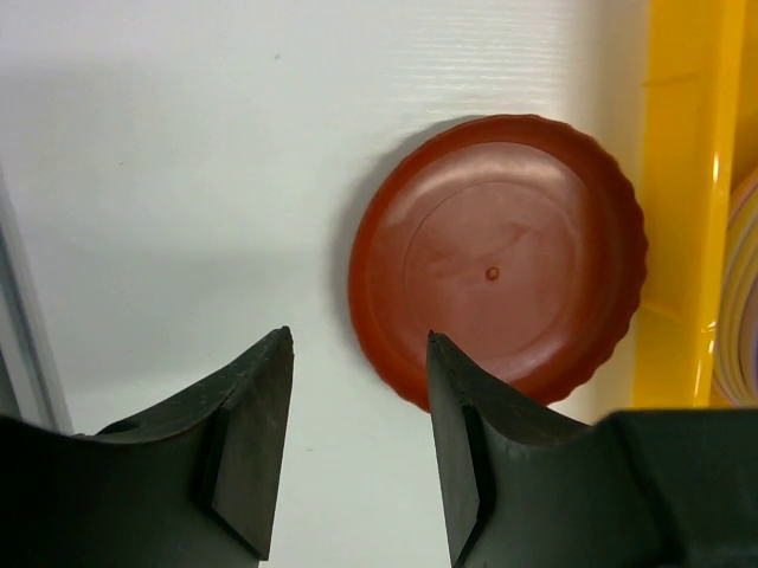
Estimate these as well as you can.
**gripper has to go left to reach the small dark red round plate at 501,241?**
No.

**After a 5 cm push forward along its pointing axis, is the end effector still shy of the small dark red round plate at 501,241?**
Yes.

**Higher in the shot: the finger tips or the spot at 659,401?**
The finger tips.

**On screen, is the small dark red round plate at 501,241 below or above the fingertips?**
Above.

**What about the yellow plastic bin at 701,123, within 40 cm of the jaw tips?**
Yes.

